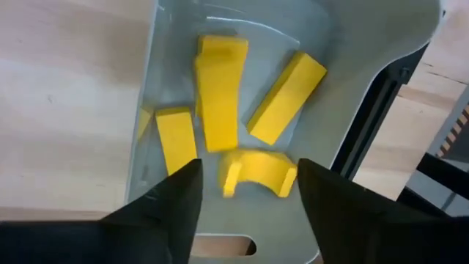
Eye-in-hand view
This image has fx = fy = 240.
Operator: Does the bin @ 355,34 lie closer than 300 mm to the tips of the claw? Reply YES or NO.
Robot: YES
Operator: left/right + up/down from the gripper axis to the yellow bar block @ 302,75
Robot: right: 4.4 cm, up: 3.0 cm
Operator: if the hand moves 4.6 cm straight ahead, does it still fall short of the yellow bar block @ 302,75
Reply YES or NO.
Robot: YES
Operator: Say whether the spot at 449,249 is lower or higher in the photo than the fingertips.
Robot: lower
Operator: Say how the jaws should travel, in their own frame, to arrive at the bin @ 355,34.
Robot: right: 7.6 cm, up: 6.1 cm, forward: 8.5 cm
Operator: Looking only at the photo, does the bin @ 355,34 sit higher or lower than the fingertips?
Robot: higher
